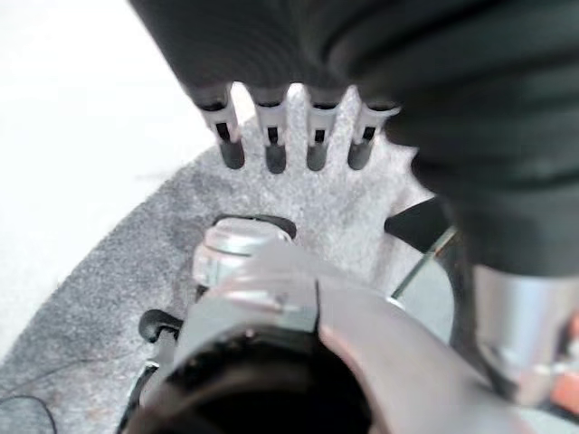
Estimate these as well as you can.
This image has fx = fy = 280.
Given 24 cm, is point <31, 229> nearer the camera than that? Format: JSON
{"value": false}
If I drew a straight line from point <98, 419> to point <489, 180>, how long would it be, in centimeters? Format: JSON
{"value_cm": 84.1}
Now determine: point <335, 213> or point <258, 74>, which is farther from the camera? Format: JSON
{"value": "point <335, 213>"}
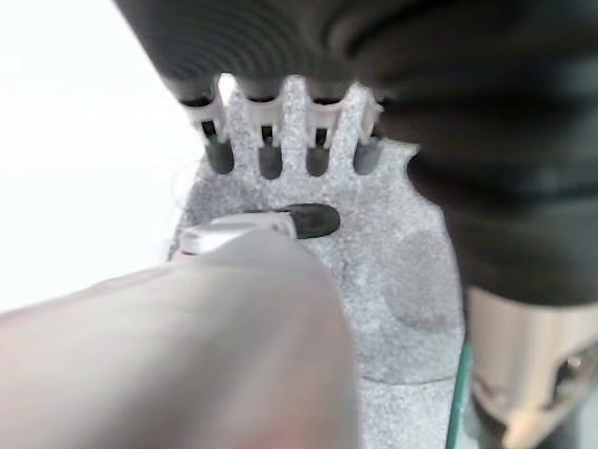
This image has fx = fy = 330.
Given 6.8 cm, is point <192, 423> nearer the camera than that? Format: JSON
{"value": false}
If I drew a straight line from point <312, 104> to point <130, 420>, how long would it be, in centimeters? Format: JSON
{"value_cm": 12.8}
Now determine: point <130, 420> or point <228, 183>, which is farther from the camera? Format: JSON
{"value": "point <228, 183>"}
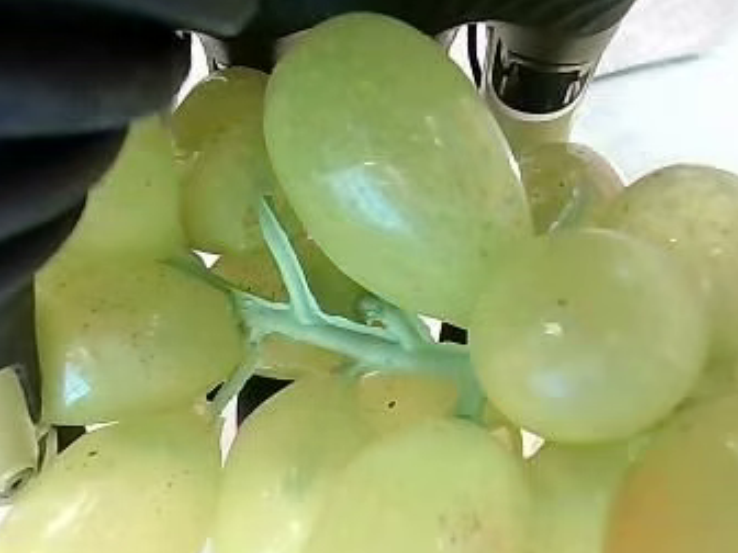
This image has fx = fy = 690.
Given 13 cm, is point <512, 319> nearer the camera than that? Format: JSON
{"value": true}
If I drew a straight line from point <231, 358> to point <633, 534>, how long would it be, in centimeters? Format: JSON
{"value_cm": 5.2}
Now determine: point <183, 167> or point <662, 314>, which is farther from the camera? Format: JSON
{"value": "point <183, 167>"}
